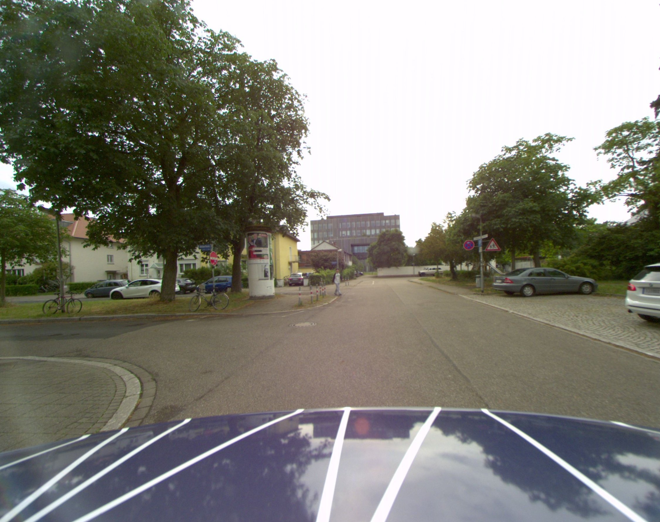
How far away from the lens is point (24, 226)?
16.3m

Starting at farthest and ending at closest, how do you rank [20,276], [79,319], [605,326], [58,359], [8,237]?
1. [20,276]
2. [8,237]
3. [79,319]
4. [605,326]
5. [58,359]

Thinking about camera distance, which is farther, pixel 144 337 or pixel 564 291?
pixel 564 291

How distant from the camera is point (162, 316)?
11308 mm

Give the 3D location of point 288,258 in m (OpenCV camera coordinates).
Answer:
(-5.57, -0.22, 37.26)

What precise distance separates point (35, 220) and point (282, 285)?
18.2 m

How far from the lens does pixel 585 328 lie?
21.4 feet

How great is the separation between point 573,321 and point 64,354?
1347cm

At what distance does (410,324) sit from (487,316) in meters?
3.34

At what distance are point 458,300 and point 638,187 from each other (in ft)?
50.3

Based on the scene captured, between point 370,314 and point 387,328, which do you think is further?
point 370,314

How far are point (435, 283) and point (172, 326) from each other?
23964mm

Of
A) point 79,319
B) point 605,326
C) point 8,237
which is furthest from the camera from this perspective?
point 8,237

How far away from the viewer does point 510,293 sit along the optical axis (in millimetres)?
12217

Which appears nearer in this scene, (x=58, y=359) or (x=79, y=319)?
(x=58, y=359)

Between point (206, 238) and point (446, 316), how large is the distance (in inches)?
444

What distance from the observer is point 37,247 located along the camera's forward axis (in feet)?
54.9

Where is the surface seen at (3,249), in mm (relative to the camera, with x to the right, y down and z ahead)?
(-16496, -526, 14839)

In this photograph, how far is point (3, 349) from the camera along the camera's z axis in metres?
7.30

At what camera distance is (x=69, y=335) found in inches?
338

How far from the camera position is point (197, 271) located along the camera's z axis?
30.6 meters

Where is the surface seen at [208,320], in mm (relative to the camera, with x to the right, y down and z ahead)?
(-4692, 2325, 10695)

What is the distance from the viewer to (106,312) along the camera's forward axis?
12829 millimetres
